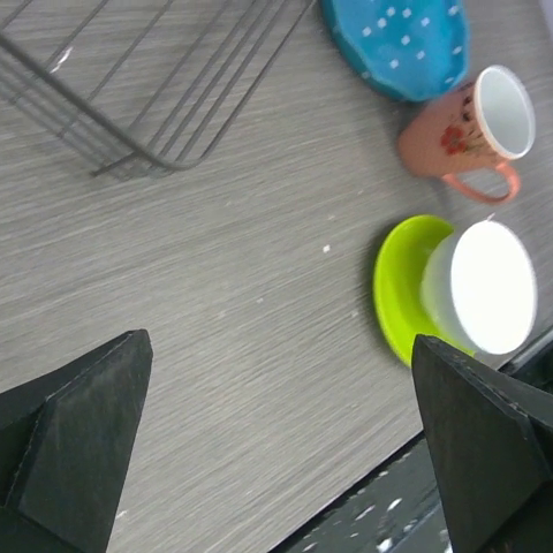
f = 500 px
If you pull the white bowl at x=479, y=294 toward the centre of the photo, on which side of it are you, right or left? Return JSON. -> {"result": "left"}
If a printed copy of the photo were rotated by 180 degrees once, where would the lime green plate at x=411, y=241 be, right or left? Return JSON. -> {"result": "left"}
